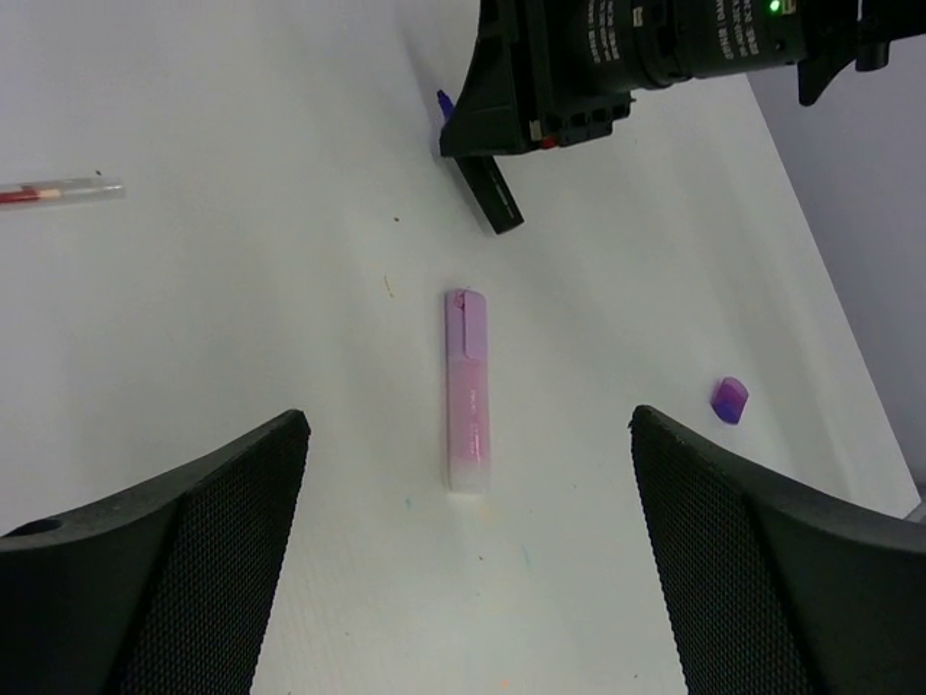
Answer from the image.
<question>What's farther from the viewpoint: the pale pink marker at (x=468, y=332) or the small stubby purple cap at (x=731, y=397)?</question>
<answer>The small stubby purple cap</answer>
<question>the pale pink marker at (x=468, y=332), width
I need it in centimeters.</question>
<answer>Approximately 2.3 centimeters</answer>
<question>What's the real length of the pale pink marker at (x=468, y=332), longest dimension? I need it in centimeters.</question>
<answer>Approximately 11.4 centimeters</answer>
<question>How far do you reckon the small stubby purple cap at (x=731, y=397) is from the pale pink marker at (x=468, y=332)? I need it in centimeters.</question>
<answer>Approximately 25.0 centimeters</answer>
